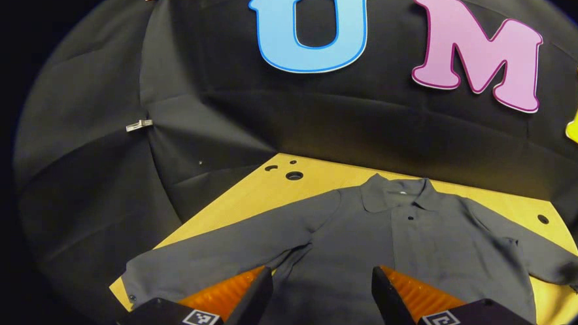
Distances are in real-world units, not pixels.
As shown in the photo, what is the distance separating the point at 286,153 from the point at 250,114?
0.707 ft

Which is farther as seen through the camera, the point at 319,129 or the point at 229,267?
the point at 319,129

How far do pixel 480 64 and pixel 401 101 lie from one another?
235mm

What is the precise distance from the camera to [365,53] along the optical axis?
1.311 feet

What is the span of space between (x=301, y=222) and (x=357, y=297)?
0.215 meters

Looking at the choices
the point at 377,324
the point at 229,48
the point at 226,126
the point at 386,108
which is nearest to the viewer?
the point at 377,324

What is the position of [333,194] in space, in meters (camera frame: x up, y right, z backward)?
(-0.091, 0.109, -0.507)

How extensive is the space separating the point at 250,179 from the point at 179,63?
59.0 cm

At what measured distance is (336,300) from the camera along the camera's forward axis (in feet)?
0.796

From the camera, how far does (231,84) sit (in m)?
0.639

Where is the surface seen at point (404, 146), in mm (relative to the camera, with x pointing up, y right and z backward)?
(57, 314, -512)

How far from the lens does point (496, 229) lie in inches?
11.00

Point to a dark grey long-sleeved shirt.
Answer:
(363, 245)

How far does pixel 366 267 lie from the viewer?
29.2 cm

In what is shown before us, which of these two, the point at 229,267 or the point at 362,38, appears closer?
the point at 229,267

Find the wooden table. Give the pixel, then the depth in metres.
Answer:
[233,206], 0.533 metres

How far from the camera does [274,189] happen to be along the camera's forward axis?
1.910 feet

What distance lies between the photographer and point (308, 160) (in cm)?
72.2

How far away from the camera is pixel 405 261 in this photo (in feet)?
0.948
